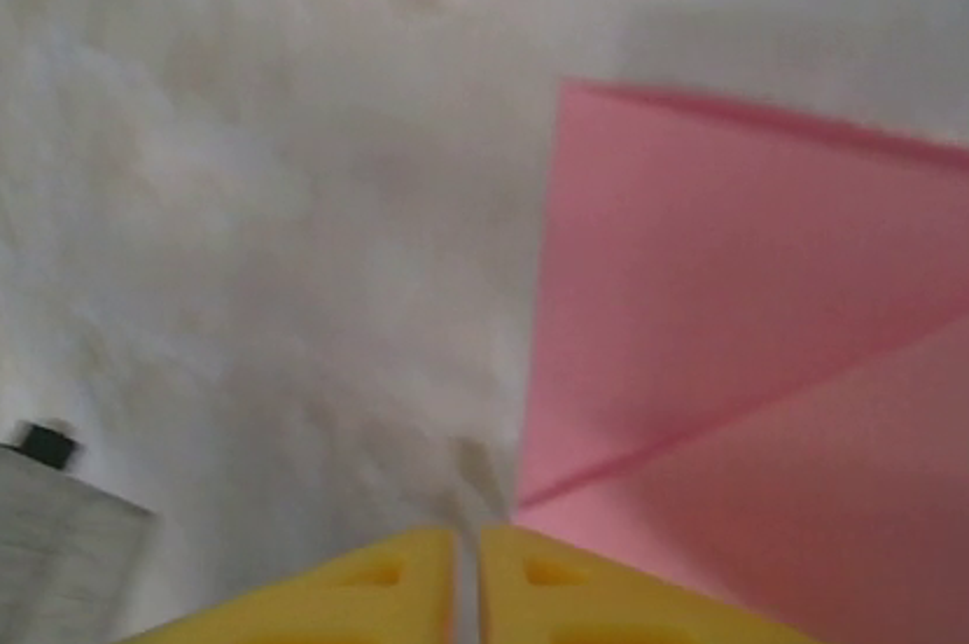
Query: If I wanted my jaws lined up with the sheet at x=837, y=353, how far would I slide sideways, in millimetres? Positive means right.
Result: 38
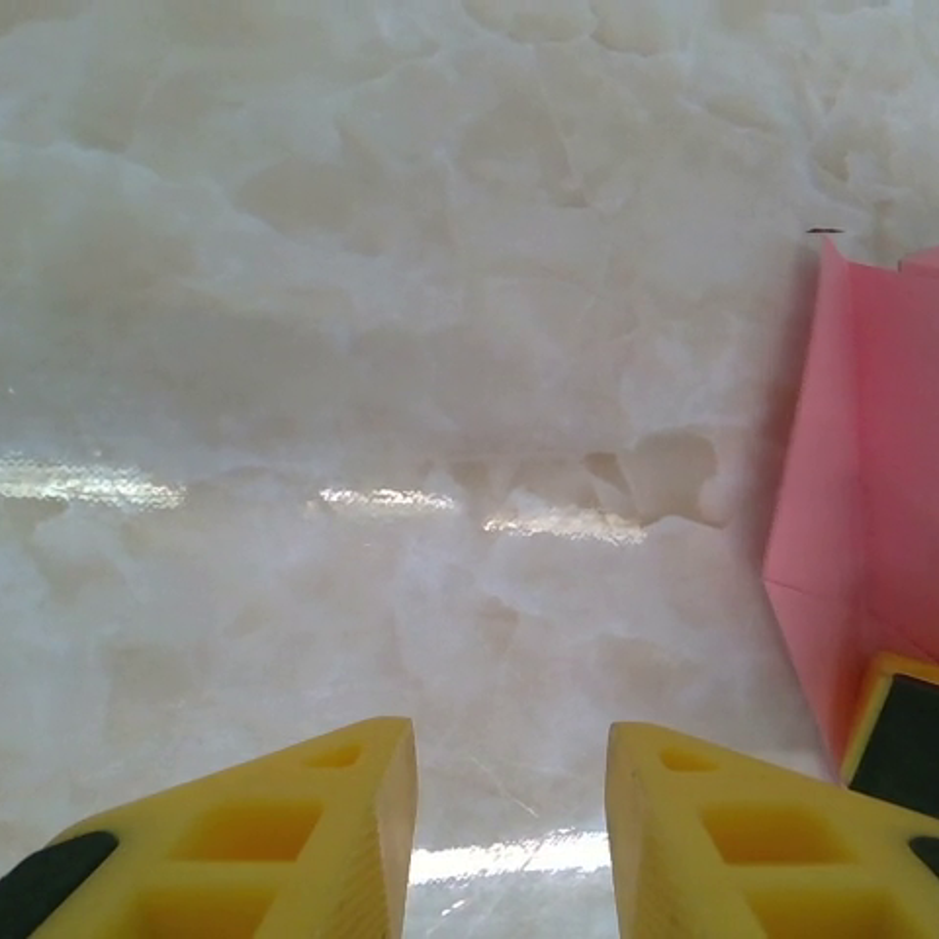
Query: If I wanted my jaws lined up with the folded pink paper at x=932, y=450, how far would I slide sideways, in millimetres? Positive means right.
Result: 112
